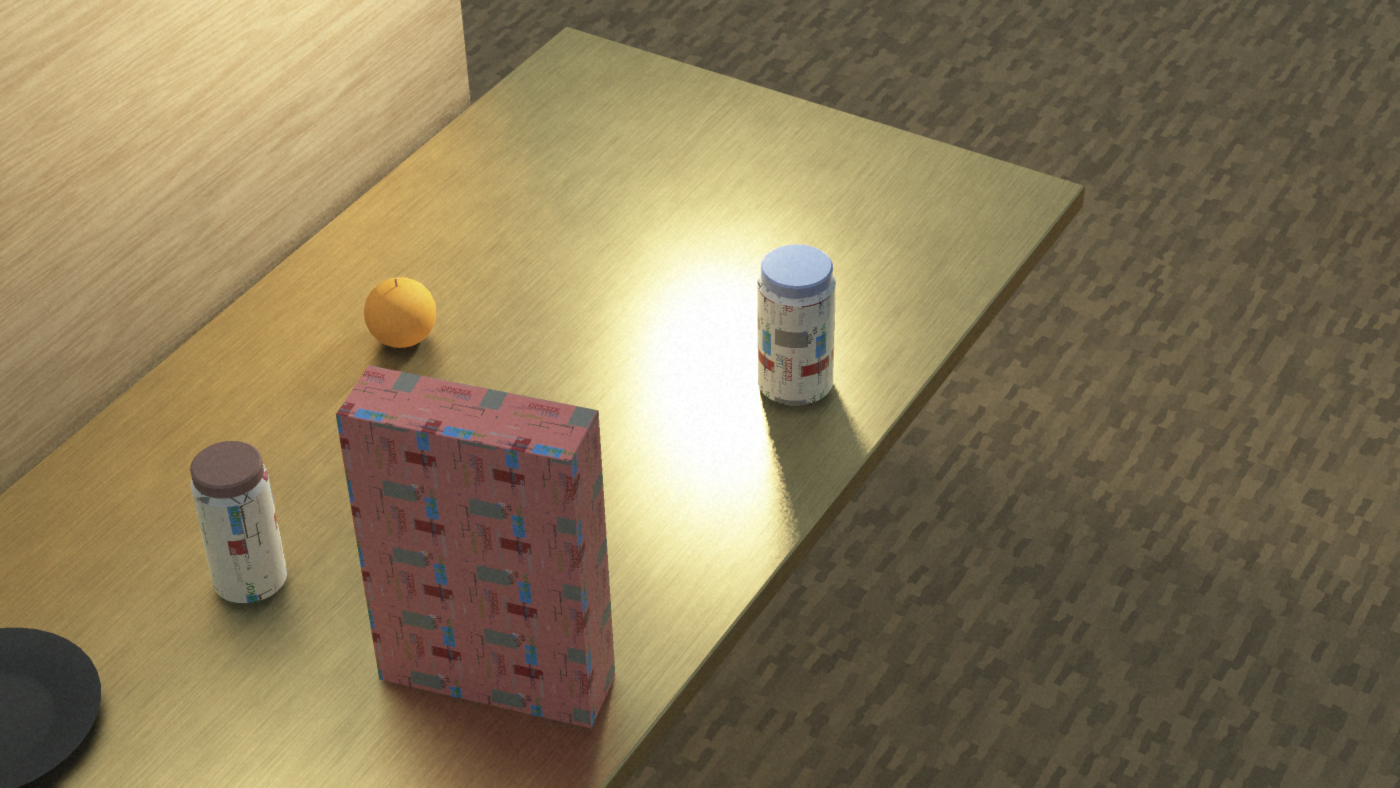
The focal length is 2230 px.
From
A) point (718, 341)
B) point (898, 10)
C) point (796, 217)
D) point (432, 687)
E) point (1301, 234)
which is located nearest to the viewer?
point (432, 687)

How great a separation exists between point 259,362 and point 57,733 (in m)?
0.49

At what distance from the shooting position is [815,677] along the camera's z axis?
3051mm

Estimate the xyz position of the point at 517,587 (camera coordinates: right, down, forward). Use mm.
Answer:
(-143, 151, 1745)

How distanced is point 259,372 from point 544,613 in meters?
0.56

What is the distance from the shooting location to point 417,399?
1.69 meters

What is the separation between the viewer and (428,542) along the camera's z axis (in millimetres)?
1744

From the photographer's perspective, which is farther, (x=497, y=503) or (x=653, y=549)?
(x=653, y=549)

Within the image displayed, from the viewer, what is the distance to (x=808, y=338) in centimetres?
207.3

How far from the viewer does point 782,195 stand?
2.40 metres

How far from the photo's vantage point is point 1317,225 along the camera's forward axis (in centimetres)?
381.6

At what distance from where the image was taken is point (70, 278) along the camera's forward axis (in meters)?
2.29

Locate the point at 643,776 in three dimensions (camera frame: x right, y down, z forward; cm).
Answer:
(-7.4, 50.1, 292.4)

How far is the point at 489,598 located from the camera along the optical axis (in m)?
1.76

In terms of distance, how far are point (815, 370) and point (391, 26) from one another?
82.9 centimetres

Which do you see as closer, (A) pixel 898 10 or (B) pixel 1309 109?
(B) pixel 1309 109

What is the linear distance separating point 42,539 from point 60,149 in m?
0.43

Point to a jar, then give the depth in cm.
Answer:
(795, 324), 206.1 cm
